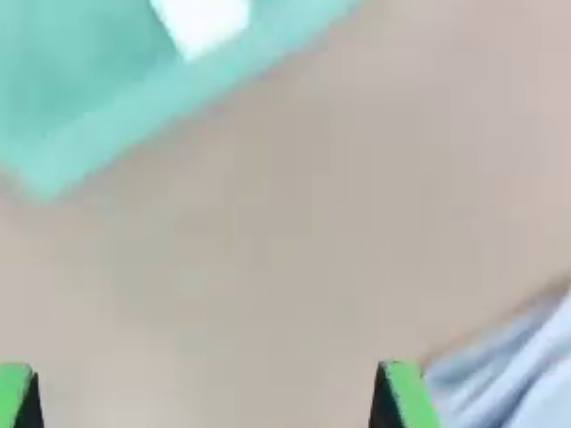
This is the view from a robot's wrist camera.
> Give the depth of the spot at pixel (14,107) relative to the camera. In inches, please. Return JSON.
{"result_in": 10.5}
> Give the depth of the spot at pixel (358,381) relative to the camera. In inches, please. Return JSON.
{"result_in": 14.1}
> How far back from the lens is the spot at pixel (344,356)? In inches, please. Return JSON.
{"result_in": 13.7}
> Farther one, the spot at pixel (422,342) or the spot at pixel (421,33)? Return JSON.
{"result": "spot at pixel (422,342)"}
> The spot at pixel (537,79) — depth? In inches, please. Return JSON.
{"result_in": 12.6}
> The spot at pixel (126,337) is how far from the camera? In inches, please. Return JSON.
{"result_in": 12.5}
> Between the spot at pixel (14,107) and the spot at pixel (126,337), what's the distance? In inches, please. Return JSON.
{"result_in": 4.7}
